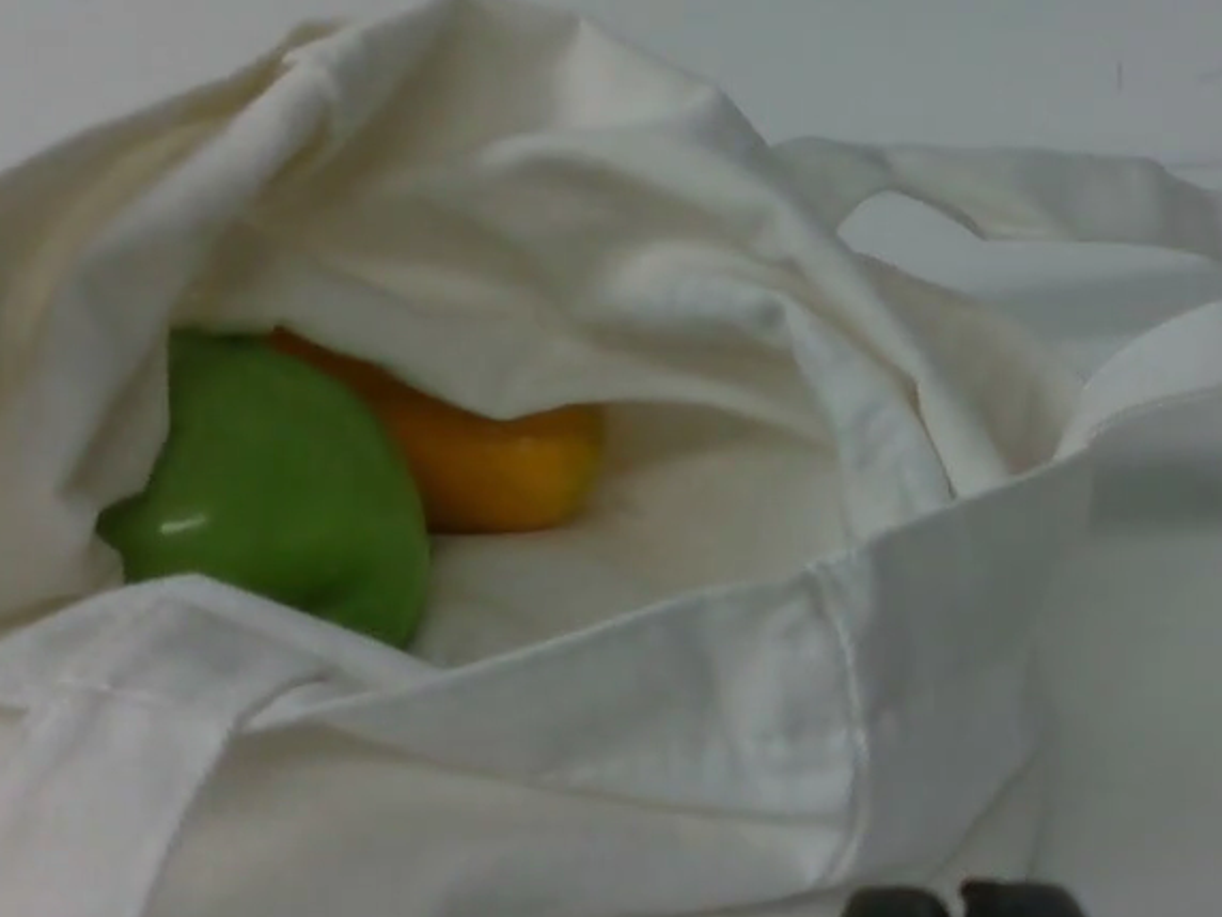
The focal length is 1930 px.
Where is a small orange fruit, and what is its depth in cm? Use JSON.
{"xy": [507, 473], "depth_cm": 41.2}
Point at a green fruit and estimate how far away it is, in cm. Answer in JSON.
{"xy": [270, 509], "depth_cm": 35.2}
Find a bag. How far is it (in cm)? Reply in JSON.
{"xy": [300, 883], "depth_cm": 26.0}
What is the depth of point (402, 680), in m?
0.259
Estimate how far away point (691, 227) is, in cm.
36.7
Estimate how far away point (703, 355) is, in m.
0.396
